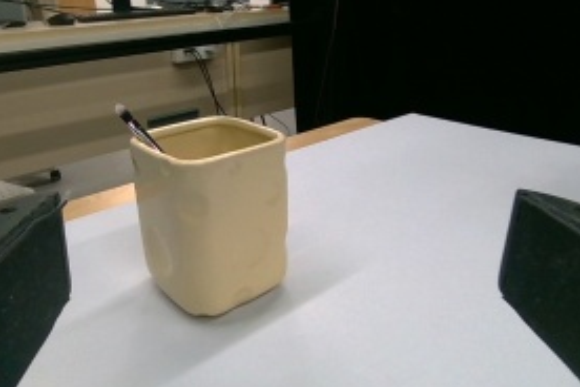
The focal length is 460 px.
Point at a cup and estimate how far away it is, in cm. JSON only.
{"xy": [209, 213], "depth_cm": 26.1}
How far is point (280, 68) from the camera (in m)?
1.896
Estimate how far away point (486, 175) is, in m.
0.482
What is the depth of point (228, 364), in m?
0.257
